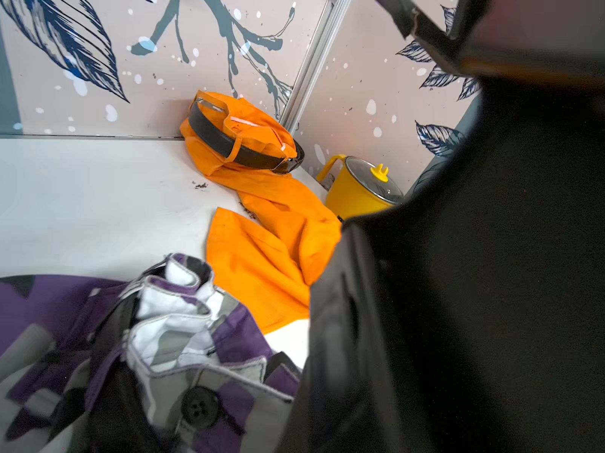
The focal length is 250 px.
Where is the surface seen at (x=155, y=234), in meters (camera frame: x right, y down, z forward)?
(-0.203, 0.010, 0.378)

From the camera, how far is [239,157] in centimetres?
48.5

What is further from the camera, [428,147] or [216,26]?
[428,147]

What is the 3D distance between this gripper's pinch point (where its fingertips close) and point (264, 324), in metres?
0.266

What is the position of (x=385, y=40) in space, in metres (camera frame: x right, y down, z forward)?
(0.202, -0.419, 0.590)

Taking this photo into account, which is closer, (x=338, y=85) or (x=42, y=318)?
(x=42, y=318)

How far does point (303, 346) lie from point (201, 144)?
380 mm

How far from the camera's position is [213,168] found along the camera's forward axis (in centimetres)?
50.7

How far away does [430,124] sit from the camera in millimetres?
561

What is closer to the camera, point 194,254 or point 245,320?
point 245,320

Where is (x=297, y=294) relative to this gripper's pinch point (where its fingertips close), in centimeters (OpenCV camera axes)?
(-1.4, 4.5, 28.7)

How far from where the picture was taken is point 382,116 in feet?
2.068

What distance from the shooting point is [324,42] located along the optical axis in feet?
2.245

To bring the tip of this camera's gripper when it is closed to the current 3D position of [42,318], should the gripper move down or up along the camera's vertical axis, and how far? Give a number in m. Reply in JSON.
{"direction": "down", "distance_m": 0.026}

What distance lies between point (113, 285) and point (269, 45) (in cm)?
58.7

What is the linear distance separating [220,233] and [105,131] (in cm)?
30.2

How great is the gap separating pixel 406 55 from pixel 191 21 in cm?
45.3

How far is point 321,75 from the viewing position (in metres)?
0.727

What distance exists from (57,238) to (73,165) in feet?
0.453

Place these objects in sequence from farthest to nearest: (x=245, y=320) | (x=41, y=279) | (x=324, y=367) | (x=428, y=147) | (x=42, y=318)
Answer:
(x=428, y=147)
(x=41, y=279)
(x=42, y=318)
(x=245, y=320)
(x=324, y=367)

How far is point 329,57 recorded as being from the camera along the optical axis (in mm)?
699

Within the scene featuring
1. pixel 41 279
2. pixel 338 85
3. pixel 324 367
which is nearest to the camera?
pixel 324 367

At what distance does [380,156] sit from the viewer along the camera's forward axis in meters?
0.656

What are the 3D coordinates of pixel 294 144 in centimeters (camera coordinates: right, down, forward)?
(-2.0, -21.9, 72.2)

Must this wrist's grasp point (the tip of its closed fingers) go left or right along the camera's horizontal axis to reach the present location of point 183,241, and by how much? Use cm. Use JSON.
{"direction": "left", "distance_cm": 18.0}

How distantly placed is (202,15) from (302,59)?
11.80 inches

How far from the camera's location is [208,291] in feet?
0.709
